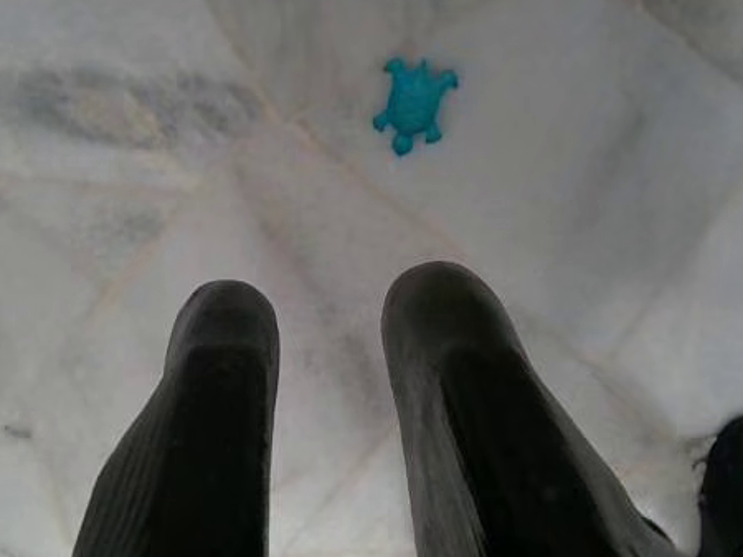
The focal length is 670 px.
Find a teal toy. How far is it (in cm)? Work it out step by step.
Position in the image: (416, 96)
Edges: (395, 152), (427, 61)
Span in pixels = √((427 − 395)² + (152 − 61)²) = 96 px
Real span ≈ 9.3 cm
Depth = focal length × real span / span in pixels = 670 × 9.3 / 96 = 64.9 cm
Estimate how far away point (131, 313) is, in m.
0.70
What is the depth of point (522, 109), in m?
0.66
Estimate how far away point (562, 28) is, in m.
0.65
